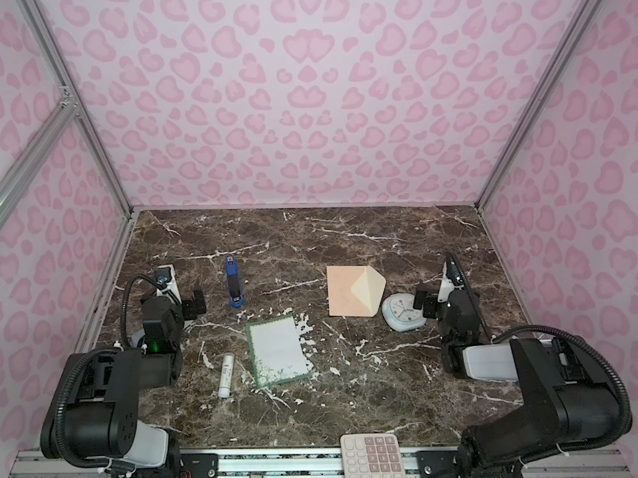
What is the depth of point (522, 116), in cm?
101.3
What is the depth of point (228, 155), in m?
1.118
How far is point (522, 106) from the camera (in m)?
1.001
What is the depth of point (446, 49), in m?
0.889
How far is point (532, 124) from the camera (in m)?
1.002
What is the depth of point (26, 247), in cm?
81.7
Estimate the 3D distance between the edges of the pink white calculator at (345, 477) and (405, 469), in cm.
12.1
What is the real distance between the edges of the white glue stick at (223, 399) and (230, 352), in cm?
10.4
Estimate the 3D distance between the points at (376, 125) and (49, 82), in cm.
83.9
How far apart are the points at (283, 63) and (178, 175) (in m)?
0.479
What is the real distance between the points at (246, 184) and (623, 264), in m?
0.957
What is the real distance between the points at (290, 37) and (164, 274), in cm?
61.8
